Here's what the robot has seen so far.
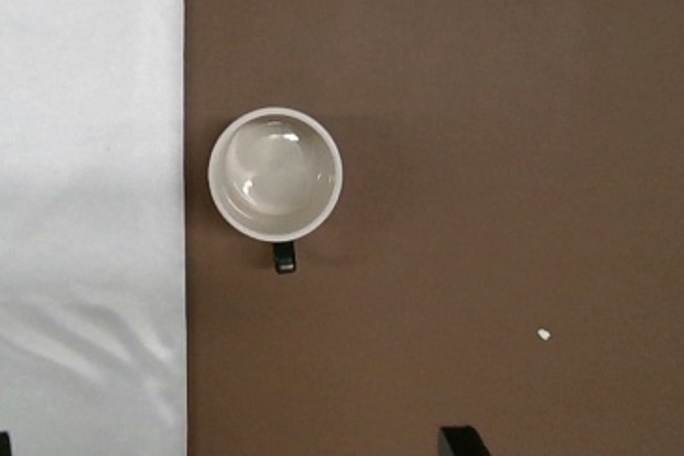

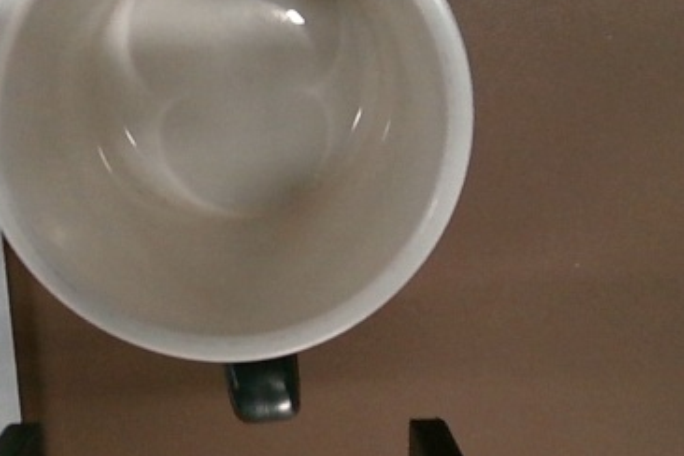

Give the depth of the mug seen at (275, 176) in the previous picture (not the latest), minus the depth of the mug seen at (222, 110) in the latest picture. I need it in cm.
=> 37.6 cm
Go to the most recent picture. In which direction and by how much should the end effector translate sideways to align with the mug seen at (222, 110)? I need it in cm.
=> left: 0.4 cm
